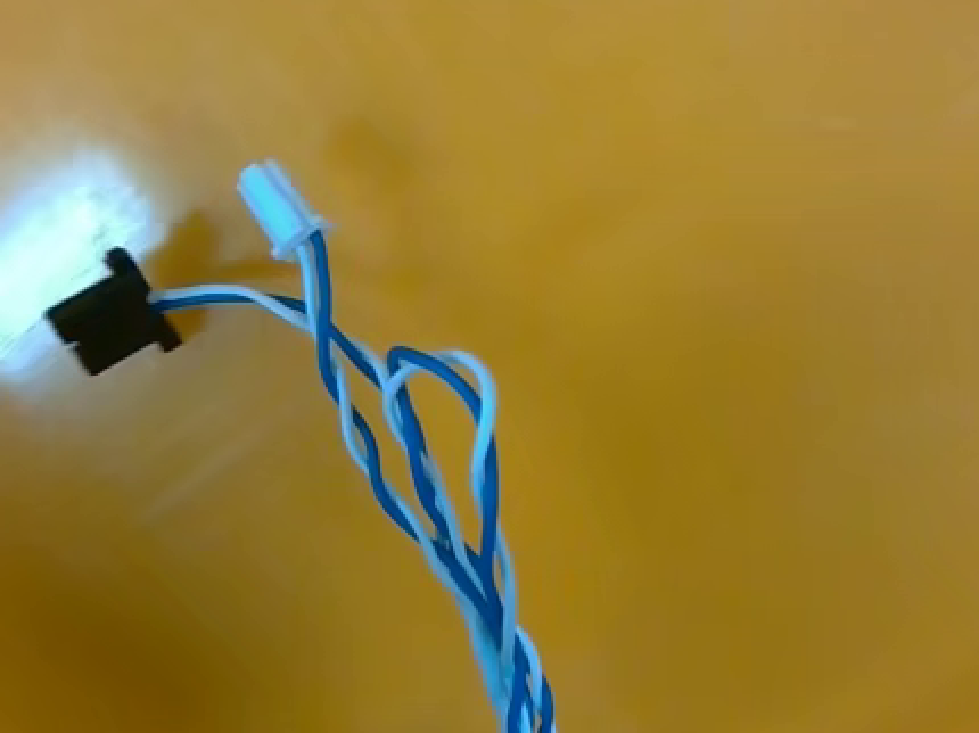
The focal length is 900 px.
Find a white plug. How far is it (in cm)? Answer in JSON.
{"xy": [278, 203], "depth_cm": 9.3}
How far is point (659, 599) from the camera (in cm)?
11.9
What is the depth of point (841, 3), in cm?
9.0
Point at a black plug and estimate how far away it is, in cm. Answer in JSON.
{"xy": [108, 315], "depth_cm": 9.8}
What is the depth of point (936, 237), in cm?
9.9
